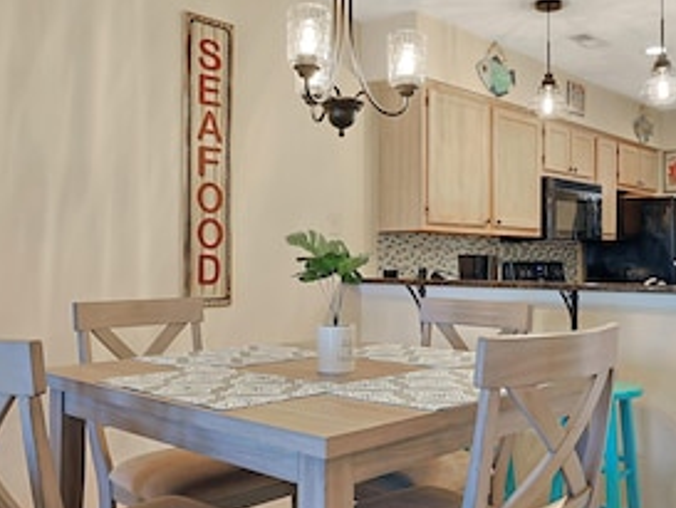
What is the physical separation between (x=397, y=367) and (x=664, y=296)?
1271 millimetres

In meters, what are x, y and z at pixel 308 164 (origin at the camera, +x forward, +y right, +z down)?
(3.71, -0.13, -0.42)

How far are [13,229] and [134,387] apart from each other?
116 cm

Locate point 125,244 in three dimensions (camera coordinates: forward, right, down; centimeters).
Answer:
(299, -79, -4)

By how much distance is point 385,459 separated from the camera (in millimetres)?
1486

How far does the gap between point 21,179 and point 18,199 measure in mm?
67

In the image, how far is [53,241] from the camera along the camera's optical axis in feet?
9.11

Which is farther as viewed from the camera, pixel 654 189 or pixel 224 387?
pixel 654 189

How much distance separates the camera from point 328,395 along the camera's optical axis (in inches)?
67.3

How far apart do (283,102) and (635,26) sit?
2023mm

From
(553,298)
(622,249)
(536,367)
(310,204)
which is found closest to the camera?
(536,367)

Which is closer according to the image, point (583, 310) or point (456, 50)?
point (583, 310)

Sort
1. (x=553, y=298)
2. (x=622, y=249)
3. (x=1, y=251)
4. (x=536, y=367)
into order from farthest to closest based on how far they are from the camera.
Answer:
(x=622, y=249) → (x=553, y=298) → (x=1, y=251) → (x=536, y=367)

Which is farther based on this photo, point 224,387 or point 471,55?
point 471,55

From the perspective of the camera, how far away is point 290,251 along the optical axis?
3645 mm

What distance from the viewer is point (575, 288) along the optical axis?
2962 mm

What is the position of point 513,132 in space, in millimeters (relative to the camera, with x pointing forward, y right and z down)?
(4645, 1049, -718)

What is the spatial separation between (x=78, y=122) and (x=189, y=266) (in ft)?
2.30

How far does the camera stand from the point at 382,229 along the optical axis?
410 centimetres

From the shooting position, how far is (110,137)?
2940mm

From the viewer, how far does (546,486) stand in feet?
4.99

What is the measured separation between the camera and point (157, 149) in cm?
308

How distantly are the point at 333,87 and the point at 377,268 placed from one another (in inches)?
78.5
